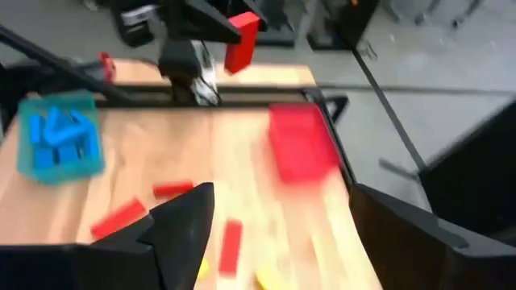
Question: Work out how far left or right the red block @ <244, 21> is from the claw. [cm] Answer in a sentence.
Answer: The lateral shift required before the jaws line up with the red block @ <244, 21> is 2.5 cm to the left.

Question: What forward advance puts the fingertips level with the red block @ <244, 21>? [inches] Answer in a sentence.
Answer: Looking down the gripper's axis, the fingertips are behind the red block @ <244, 21> by 6.8 in.

